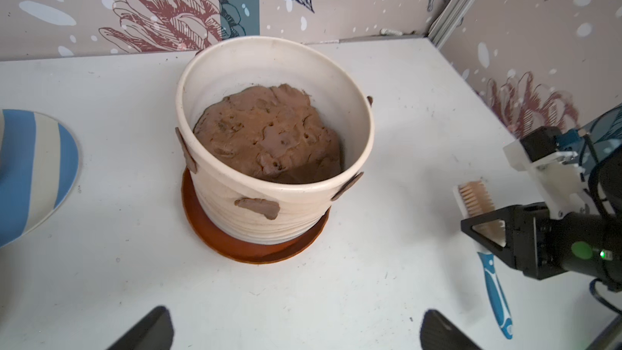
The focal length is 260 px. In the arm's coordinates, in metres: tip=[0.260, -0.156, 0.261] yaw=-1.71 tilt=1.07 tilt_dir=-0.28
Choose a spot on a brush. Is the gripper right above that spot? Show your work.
Brush: at (472, 195)
Going straight down, the gripper lands at: (246, 344)
Offset right in the picture ≈ 0.296 m
Offset up in the picture ≈ 0.167 m
Picture right, in the arm's axes = (cos(yaw), sin(yaw)) = (cos(-1.71), sin(-1.71)) = (-0.139, -0.990)
Picture up, in the arm's axes = (-sin(yaw), cos(yaw)) = (0.990, -0.139)
Move = offset right × picture right + offset up × picture up = 0.296 × (-0.139, -0.990) + 0.167 × (0.990, -0.139) = (0.124, -0.316) m
New position = tip + move = (0.260, -0.156) + (0.124, -0.316) = (0.384, -0.472) m
Distance to move = √(0.124² + (-0.316)²) = 0.339 m
Lined up (within 0.02 m)? 0.339 ≥ 0.02, so no
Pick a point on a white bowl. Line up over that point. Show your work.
White bowl: at (248, 61)
Going straight down, the gripper lands at: (246, 344)
Offset right in the picture ≈ -0.038 m
Offset up in the picture ≈ 0.277 m
Picture right, in the arm's axes = (cos(yaw), sin(yaw)) = (cos(-1.71), sin(-1.71)) = (-0.139, -0.990)
Picture up, in the arm's axes = (-sin(yaw), cos(yaw)) = (0.990, -0.139)
Move = offset right × picture right + offset up × picture up = -0.038 × (-0.139, -0.990) + 0.277 × (0.990, -0.139) = (0.280, -0.001) m
New position = tip + move = (0.260, -0.156) + (0.280, -0.001) = (0.540, -0.157) m
Distance to move = √(0.280² + (-0.001)²) = 0.280 m
Lined up before the move (within 0.02 m)? 0.280 ≥ 0.02, so no
